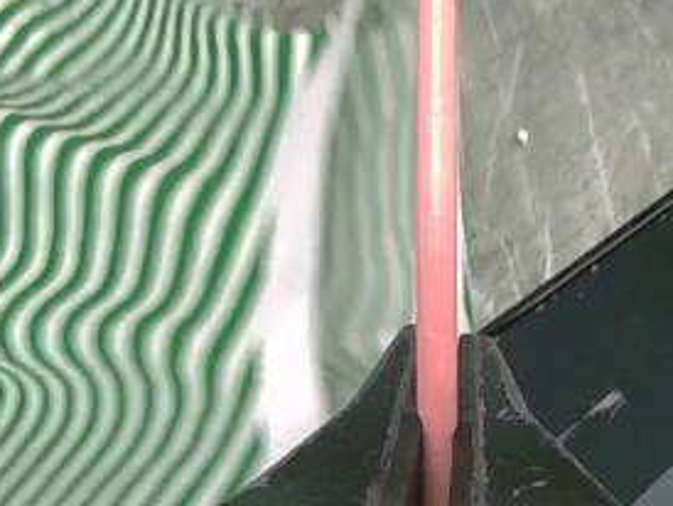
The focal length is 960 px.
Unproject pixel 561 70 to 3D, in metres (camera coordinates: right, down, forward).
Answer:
(0.127, -0.104, 0.531)

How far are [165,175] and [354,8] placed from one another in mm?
130

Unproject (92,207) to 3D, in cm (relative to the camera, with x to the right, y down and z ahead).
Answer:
(-10.2, -2.0, 43.3)

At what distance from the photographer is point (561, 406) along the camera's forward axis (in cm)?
49.1

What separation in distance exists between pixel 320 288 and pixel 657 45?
26.6 cm

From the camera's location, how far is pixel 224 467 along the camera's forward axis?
431 mm

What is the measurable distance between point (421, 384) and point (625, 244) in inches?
17.06

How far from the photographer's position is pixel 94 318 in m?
0.426

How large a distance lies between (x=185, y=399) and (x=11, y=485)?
0.074 metres

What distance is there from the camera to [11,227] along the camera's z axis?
421 mm

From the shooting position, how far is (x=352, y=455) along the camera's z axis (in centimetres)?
9.5

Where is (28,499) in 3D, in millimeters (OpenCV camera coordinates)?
(-120, 98, 406)

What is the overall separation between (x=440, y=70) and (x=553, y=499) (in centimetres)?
5.6

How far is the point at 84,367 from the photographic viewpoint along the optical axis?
0.423 m

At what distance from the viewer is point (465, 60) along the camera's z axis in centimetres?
51.3

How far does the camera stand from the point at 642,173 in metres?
0.537

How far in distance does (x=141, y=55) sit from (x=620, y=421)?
30.3cm

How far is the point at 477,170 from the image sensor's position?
504mm
